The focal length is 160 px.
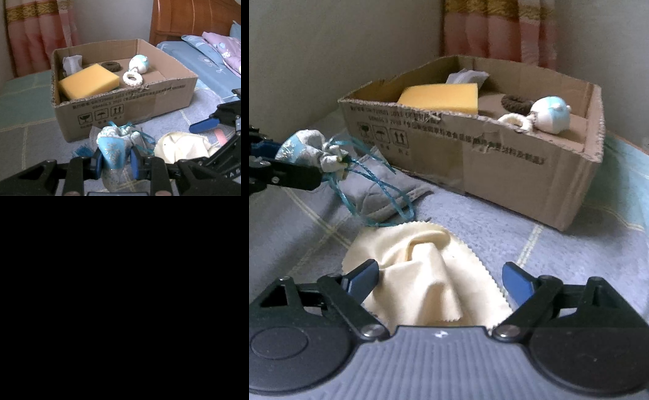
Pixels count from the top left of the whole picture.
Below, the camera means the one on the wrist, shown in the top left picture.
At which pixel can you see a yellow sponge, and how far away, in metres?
(89, 82), 0.281 metres

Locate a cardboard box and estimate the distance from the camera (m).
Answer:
[140,102], 0.239 m

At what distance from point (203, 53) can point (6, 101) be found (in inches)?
45.04

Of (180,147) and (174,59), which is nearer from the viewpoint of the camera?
(180,147)

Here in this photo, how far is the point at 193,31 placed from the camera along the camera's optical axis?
45.03 inches

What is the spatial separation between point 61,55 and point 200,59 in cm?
84.6

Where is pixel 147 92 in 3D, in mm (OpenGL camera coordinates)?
(42, 9, -234)

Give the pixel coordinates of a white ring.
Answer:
(132, 78)

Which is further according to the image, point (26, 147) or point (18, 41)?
point (18, 41)

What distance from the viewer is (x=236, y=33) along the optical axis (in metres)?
1.195

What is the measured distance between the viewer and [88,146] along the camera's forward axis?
0.740ft

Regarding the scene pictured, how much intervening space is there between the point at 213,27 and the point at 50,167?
163.9cm

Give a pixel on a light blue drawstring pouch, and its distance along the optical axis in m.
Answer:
(114, 147), 0.132 m

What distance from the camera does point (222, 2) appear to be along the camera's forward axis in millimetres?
1129

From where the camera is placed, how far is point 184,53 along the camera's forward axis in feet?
3.052

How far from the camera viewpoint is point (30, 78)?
1.251 ft

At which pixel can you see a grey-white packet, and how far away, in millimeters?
[72, 63], 357 millimeters

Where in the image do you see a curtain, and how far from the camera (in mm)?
(40,21), 532 mm

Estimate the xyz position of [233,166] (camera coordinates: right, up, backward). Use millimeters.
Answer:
(117, -66, -115)

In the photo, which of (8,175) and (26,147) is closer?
(8,175)

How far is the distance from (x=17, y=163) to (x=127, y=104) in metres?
0.199

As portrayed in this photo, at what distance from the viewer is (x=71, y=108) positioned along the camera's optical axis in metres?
0.195

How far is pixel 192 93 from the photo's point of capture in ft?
0.931
